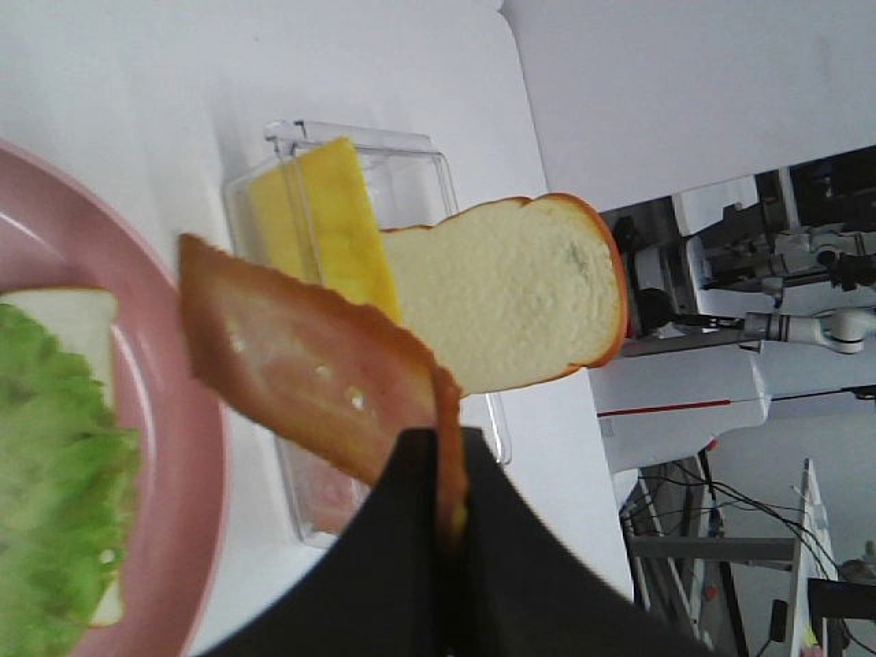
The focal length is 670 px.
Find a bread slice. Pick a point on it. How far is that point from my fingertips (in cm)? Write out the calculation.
Where the fingertips would meet: pixel (435, 476), depth ≈ 12.1 cm
Bread slice: pixel (512, 288), depth ≈ 36.3 cm
Forward = object depth − fingertip depth = 36.3 − 12.1 = 24.2 cm
Right of the fingertips ≈ 4.2 cm
Down from the fingertips ≈ -3.7 cm
Distance = √(forward² + right² + down²) = √(24.2² + 4.2² + (-3.7)²) = 24.8 cm
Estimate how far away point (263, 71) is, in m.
0.36
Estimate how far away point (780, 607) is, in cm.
152.7
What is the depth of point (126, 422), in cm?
24.3
